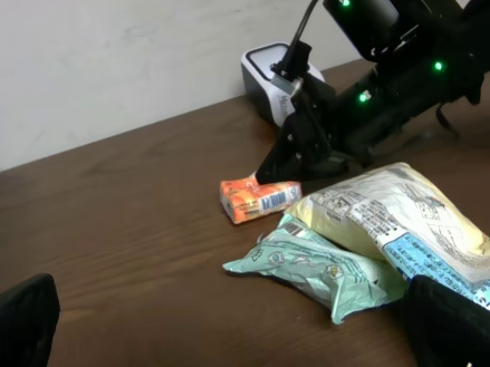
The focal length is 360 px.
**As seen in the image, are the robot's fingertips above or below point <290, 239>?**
below

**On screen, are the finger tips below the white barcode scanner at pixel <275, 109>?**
yes

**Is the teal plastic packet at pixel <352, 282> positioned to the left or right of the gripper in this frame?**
right

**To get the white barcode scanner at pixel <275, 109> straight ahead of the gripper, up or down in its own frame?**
down

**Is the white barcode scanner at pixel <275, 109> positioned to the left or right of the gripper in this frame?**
right

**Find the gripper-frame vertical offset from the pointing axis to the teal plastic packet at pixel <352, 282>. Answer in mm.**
105 millimeters down

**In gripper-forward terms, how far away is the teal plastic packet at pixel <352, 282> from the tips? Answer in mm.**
113 millimeters

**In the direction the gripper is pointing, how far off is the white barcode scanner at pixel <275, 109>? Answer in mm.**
396 millimeters

